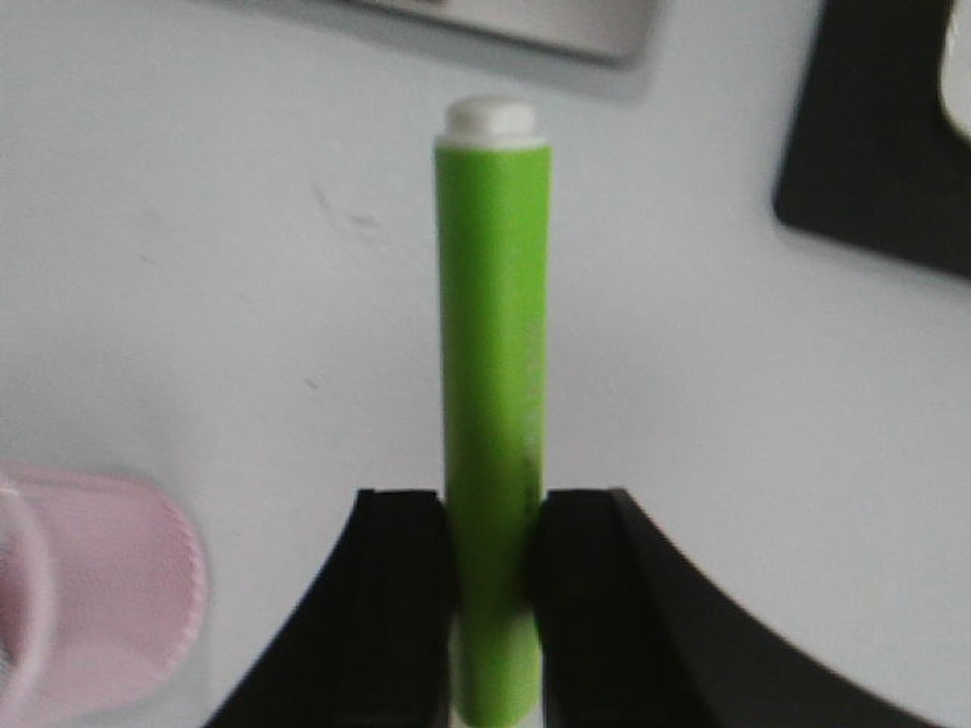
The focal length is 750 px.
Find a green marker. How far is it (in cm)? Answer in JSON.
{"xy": [490, 152], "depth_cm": 8.5}
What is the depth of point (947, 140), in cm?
28.0
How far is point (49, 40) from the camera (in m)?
0.33
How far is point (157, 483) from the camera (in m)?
0.28
